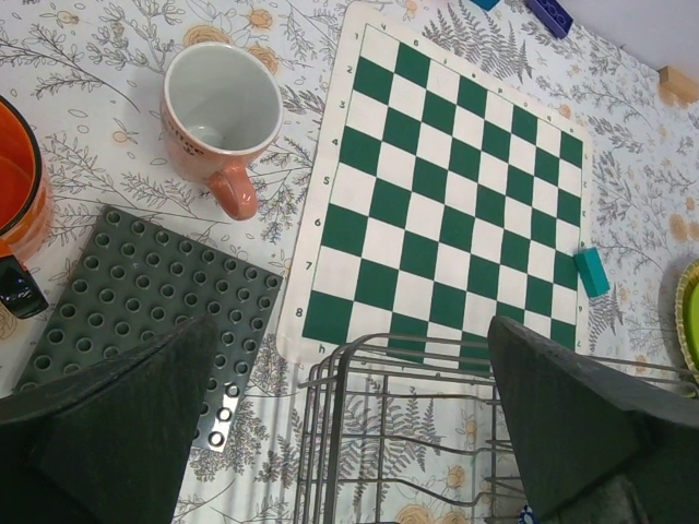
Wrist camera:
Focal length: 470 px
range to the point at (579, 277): 20 inches
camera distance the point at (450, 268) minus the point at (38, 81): 5 inches
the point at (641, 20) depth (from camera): 23 inches
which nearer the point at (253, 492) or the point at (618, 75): the point at (253, 492)
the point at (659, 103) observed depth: 26 inches
